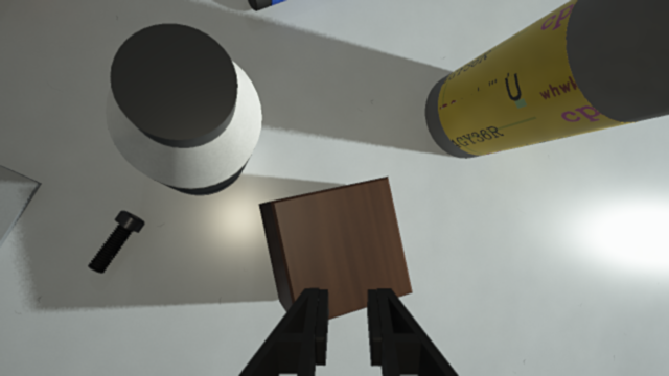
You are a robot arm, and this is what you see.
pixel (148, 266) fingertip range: 131 mm
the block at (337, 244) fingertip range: 62 mm
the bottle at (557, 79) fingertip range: 120 mm
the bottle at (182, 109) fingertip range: 65 mm
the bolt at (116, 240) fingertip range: 130 mm
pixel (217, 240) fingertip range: 118 mm
